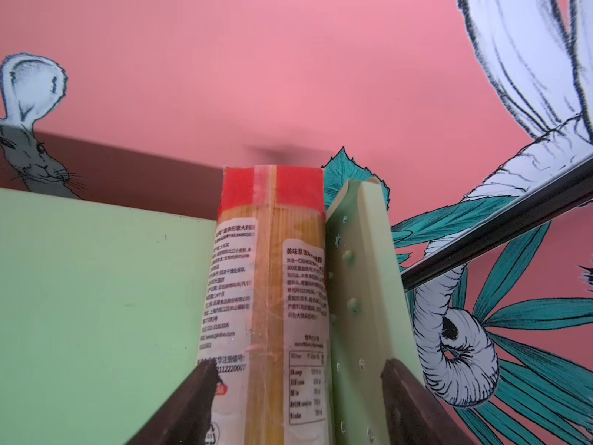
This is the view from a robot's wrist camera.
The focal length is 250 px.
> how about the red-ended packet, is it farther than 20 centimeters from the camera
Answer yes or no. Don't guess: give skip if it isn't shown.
No
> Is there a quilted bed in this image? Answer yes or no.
No
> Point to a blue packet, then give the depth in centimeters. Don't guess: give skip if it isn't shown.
skip
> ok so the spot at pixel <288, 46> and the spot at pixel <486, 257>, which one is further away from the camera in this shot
The spot at pixel <486, 257>
